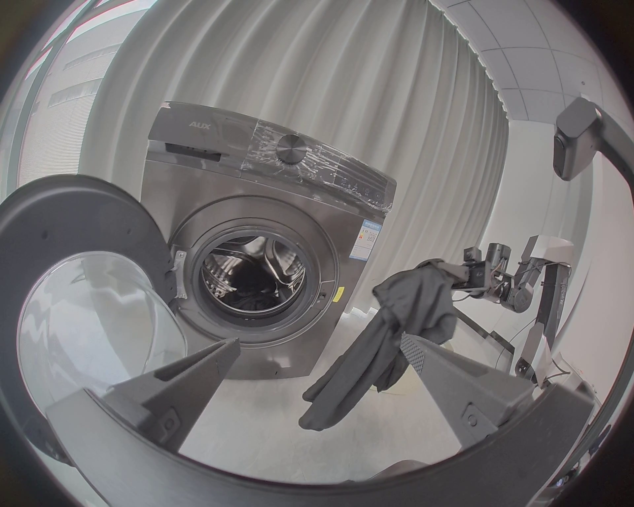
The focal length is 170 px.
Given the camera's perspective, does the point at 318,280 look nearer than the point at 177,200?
No

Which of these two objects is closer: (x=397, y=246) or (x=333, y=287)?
(x=333, y=287)

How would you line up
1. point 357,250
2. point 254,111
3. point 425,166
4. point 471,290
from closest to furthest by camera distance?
point 471,290 < point 357,250 < point 254,111 < point 425,166

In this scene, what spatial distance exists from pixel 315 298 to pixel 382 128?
0.909 m

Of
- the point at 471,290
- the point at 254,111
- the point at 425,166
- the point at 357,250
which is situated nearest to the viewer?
the point at 471,290

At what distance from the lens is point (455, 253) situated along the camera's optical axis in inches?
55.94

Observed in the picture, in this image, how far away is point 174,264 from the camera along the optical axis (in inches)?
12.58

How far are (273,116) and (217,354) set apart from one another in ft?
2.749

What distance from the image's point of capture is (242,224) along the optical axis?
34.9 cm

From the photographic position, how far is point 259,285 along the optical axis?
73.4cm

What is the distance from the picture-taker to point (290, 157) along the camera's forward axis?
11.73 inches

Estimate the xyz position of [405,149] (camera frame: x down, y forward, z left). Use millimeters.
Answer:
(-617, 853, -530)

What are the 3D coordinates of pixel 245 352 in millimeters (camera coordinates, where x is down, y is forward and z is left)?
(325, 489, 231)

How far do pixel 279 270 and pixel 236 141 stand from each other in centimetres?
55.6

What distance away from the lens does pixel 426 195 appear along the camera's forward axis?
3.325 feet

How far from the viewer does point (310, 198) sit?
1.178 ft

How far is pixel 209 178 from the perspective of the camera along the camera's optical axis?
281mm

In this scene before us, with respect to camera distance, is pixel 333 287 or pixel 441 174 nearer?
pixel 333 287

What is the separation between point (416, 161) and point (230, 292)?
120.2cm

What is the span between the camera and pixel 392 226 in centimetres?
101.4

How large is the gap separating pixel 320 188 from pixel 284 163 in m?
0.092

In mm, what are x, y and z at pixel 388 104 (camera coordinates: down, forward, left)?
(-811, 709, -393)

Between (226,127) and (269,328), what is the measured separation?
0.518 meters
